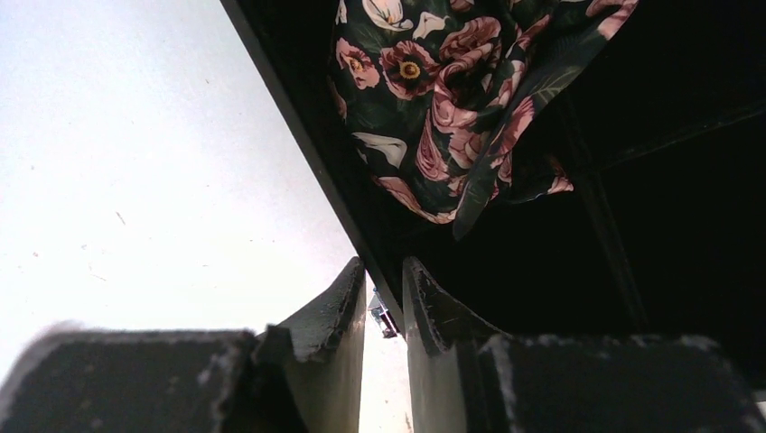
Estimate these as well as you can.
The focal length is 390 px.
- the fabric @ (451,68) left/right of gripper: right
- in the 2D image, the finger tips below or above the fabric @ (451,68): below
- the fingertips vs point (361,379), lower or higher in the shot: higher
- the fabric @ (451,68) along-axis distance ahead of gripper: 1.5 cm
